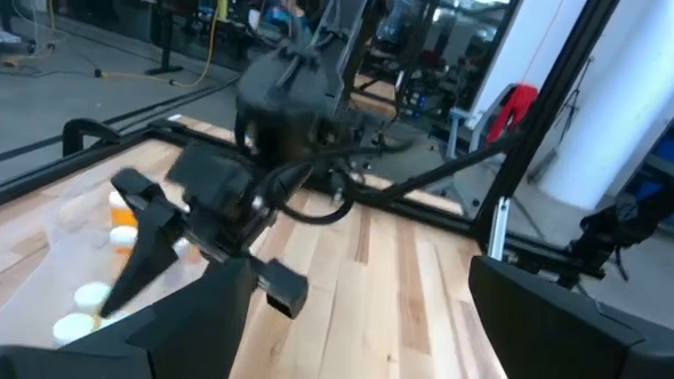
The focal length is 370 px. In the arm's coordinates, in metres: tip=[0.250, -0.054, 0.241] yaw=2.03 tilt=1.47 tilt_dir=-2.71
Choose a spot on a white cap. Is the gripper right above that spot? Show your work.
White cap: at (90, 295)
Spot straight below the gripper: below the image
Gap right in the image ≈ -0.159 m
Gap up in the image ≈ 0.157 m
Image right, in the arm's axes = (cos(yaw), sin(yaw)) = (cos(2.03), sin(2.03)) = (-0.443, 0.896)
Image up, in the arm's axes = (-sin(yaw), cos(yaw)) = (-0.896, -0.443)
Move = gap right × image right + gap up × image up = -0.159 × (-0.443, 0.896) + 0.157 × (-0.896, -0.443) = (-0.070, -0.212) m
Target = tip + move = (0.250, -0.054) + (-0.070, -0.212) = (0.180, -0.266) m
Length of the move = √((-0.070)² + (-0.212)²) = 0.223 m
Lined up (within 0.02 m)? 0.223 ≥ 0.02, so no
